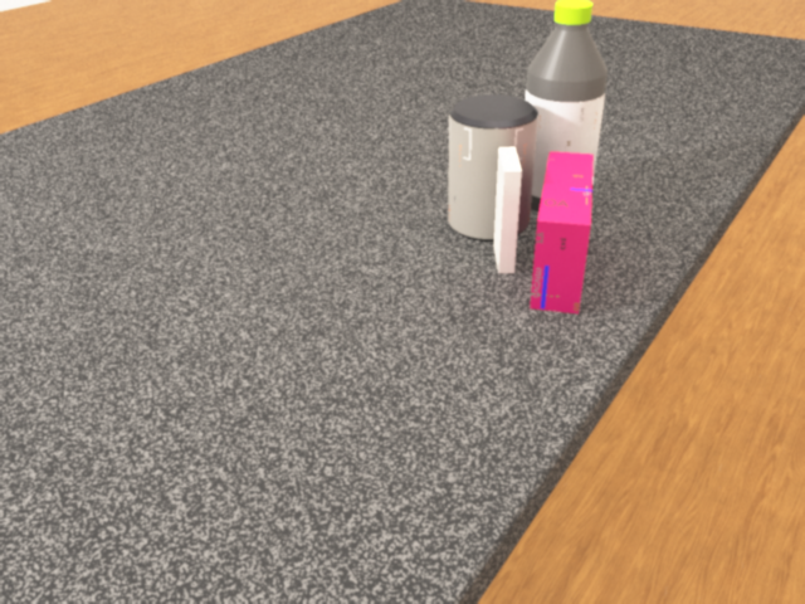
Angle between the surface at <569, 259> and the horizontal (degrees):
90
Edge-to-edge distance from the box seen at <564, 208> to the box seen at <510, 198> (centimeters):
1.7
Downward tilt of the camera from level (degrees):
35
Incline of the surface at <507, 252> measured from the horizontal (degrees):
90
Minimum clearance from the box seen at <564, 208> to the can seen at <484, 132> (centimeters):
1.2
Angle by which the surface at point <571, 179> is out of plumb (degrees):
90
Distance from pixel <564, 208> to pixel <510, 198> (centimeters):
4.9
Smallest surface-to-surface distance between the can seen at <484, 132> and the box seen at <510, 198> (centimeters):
0.4
